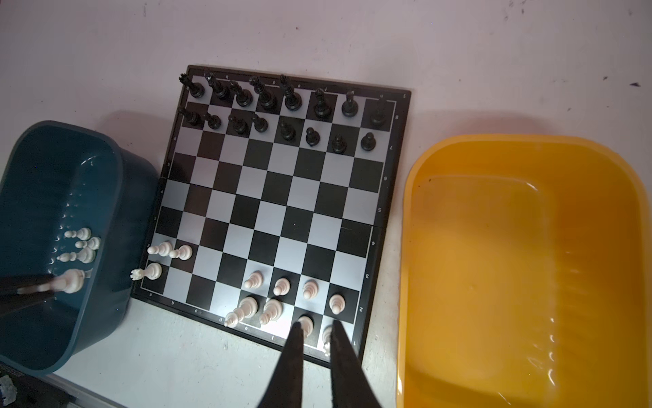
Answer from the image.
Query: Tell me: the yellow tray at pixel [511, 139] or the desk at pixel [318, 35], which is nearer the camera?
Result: yellow tray
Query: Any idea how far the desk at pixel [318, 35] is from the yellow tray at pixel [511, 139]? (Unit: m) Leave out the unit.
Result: 0.241
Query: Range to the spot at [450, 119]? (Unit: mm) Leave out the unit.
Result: 252
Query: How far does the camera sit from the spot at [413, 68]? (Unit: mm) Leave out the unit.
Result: 265
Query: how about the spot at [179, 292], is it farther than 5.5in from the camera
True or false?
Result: True
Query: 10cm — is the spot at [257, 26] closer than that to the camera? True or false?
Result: False
